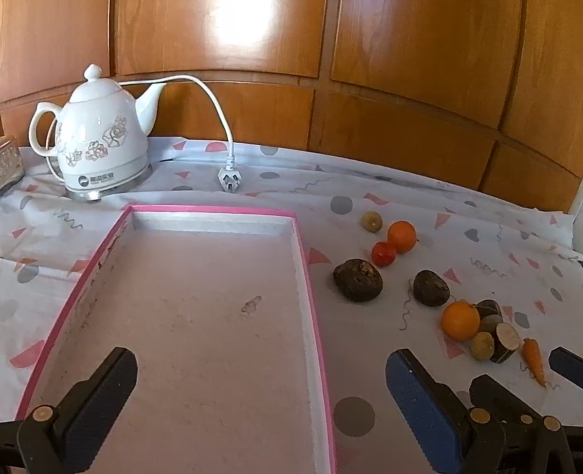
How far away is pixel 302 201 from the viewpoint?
395 mm

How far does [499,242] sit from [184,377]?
1.659 feet

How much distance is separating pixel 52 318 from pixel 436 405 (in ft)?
0.926

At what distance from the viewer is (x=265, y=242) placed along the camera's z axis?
12.48 inches

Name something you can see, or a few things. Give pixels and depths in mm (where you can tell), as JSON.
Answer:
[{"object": "shallow pink-rimmed tray", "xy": [315, 312]}, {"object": "white floral electric kettle", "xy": [100, 141], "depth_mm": 330}]

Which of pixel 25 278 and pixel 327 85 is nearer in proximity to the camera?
pixel 25 278

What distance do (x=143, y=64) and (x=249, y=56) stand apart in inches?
7.51

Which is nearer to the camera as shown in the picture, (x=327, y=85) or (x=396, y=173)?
(x=327, y=85)

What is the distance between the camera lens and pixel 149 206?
11.99 inches

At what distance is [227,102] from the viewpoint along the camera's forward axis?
47.6 cm

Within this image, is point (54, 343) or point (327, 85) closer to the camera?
point (54, 343)

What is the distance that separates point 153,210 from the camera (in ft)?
1.001

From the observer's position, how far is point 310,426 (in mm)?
163

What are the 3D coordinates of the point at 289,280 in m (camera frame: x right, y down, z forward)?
(-0.001, 0.040, 0.274)

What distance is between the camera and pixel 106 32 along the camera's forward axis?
0.376 m

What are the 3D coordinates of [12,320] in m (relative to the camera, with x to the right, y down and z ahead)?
(-0.255, 0.072, 0.177)

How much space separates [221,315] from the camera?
0.229 metres

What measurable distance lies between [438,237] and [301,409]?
13.07 inches
